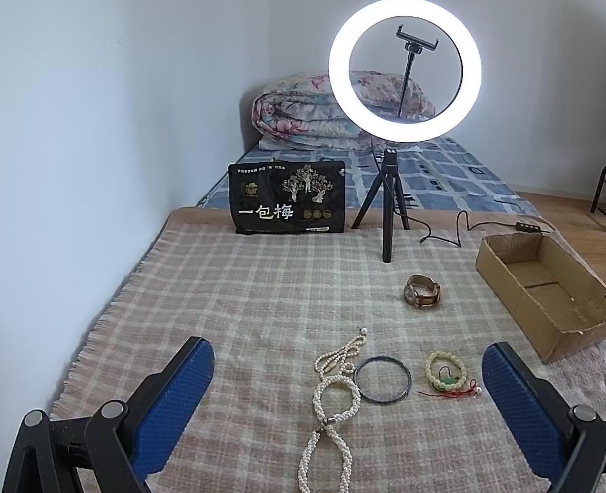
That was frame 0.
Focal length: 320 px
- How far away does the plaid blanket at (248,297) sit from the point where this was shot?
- About 50.2 cm.
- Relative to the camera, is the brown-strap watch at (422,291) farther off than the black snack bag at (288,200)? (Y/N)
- N.
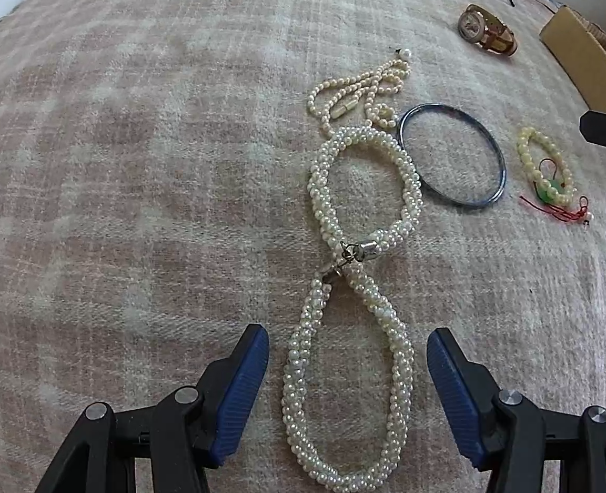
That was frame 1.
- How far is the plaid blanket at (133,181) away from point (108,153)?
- About 2.5 cm.
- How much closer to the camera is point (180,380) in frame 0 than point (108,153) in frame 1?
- 4.7 cm.
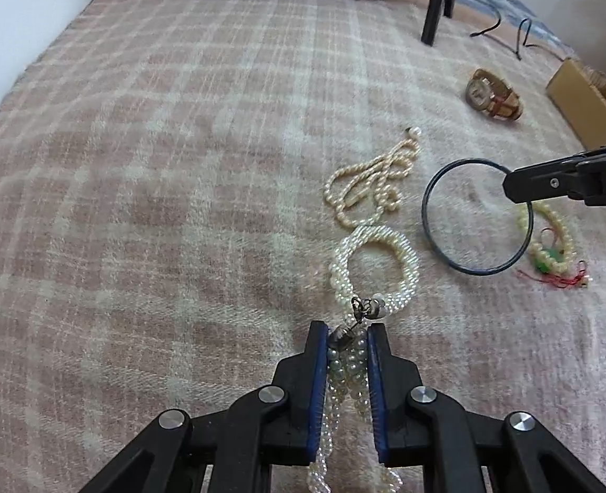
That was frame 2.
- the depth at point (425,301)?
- About 16.2 cm.
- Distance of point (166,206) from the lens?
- About 17.3 cm.
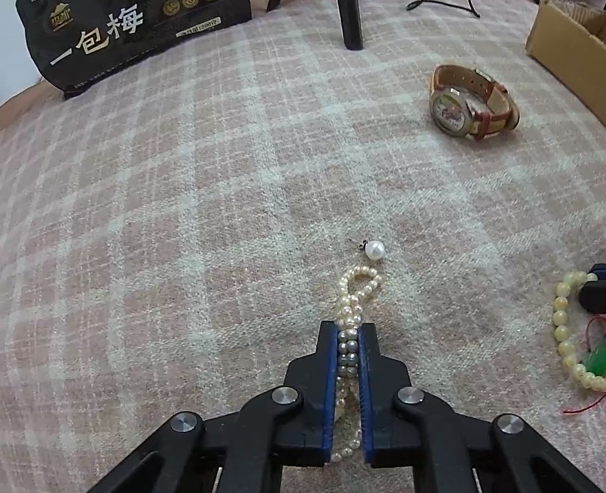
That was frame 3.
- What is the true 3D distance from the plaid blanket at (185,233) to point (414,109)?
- About 15.6 cm.
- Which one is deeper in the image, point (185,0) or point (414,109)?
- Point (185,0).
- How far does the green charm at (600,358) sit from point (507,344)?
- About 6.0 cm.
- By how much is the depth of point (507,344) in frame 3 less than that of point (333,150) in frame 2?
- 8.4 cm.
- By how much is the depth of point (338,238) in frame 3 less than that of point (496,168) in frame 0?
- 154.6 cm.
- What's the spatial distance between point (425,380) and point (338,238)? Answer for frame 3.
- About 7.5 cm.
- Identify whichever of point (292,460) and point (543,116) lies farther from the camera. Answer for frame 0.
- Point (543,116).
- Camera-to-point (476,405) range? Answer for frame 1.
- About 6.4 cm.
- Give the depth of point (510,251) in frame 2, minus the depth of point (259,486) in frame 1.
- 7.9 cm.
